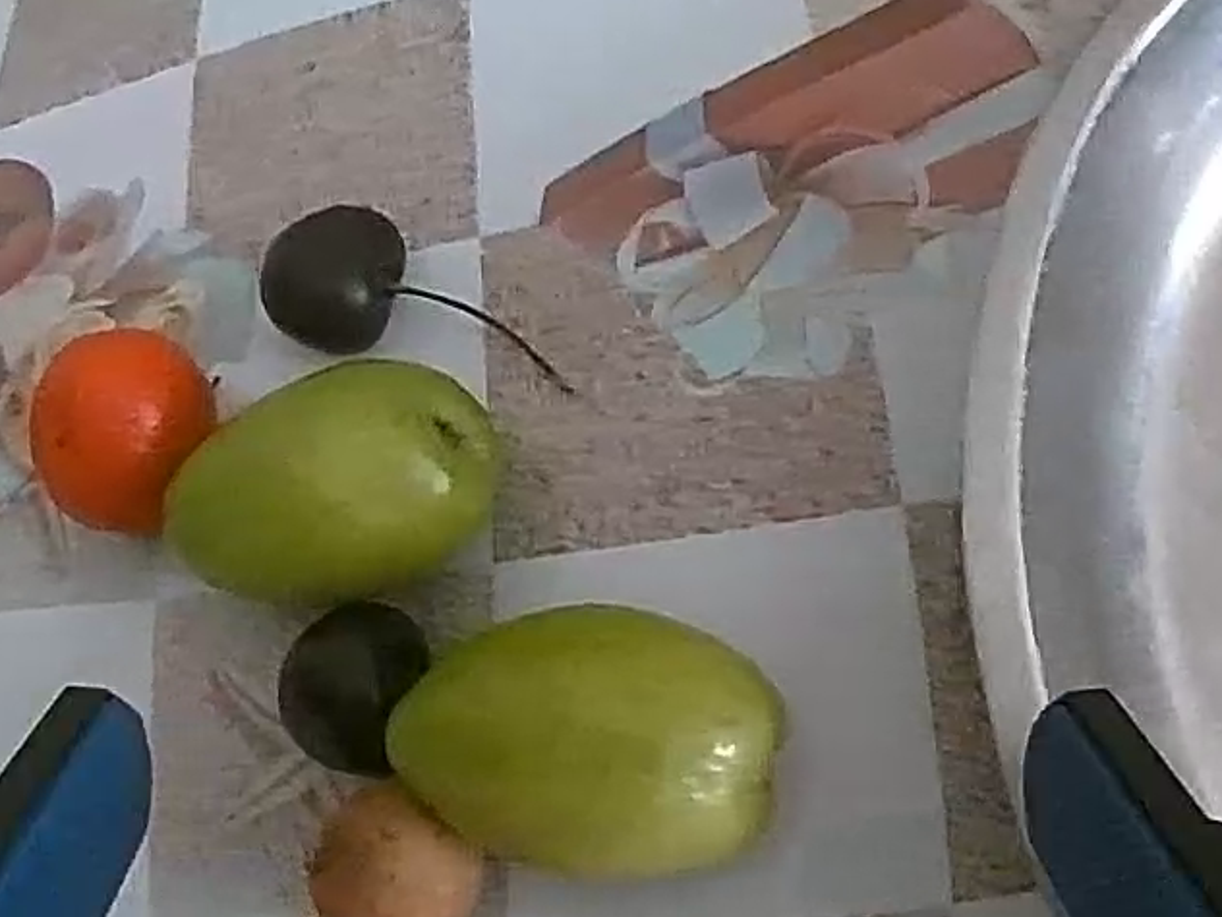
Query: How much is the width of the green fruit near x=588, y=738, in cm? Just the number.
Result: 3.6
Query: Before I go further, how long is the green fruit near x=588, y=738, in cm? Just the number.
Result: 5.1
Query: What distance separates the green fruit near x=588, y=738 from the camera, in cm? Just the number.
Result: 14.5
